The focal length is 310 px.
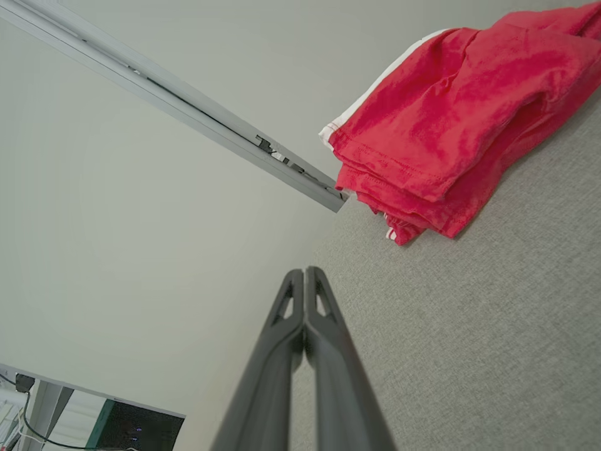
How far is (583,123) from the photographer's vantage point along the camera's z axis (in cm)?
20.4

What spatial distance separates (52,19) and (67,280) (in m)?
0.579

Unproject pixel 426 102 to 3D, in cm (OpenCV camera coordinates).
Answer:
(10.1, -9.8, 25.4)

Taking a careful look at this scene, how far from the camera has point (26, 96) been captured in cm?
62.7

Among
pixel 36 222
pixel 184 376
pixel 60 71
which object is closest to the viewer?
pixel 60 71

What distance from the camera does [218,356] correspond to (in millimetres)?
911

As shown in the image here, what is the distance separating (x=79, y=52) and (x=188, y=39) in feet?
0.696

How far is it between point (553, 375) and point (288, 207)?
0.645 m

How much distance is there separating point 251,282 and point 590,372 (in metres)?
0.746

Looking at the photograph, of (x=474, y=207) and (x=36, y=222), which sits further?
(x=36, y=222)

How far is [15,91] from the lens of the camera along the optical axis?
0.622 meters

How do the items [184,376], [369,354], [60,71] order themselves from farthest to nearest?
[184,376] > [60,71] > [369,354]

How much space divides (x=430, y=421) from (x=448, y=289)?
0.296 feet

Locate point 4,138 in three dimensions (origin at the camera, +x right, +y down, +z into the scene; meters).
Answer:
(-0.627, -0.186, 0.650)

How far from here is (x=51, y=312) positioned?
81.3cm

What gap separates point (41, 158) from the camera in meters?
0.674

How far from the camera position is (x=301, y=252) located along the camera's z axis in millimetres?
798

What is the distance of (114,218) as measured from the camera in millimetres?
737

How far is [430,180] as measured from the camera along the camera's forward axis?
221mm

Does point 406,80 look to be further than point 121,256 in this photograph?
No

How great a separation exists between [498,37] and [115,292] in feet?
3.000

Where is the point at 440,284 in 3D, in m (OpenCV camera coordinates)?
(0.107, 0.045, 0.232)
